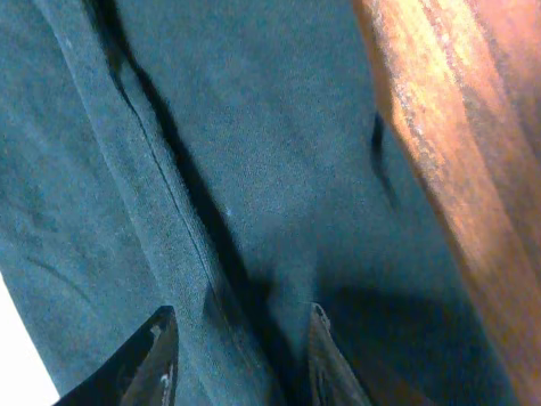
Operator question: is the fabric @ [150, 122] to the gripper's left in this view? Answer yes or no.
Yes
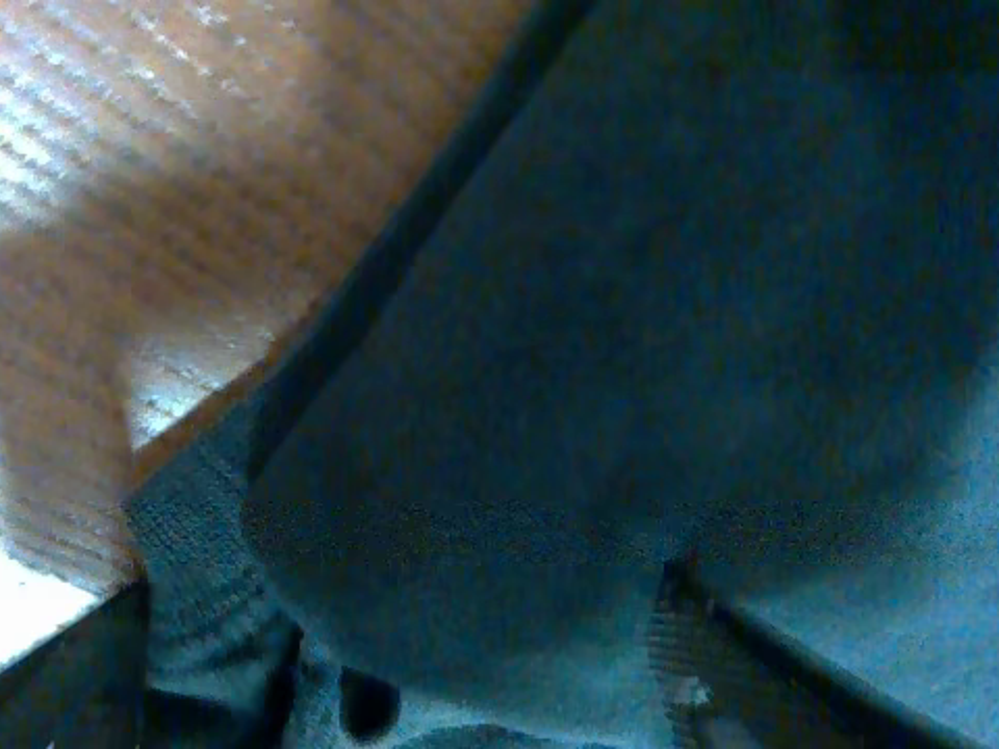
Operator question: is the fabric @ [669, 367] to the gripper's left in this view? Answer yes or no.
No
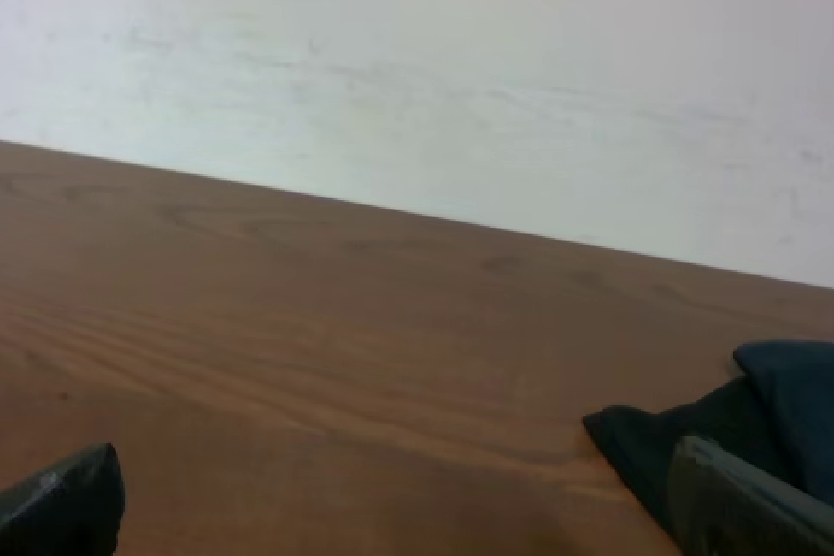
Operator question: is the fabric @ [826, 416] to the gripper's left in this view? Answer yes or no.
No
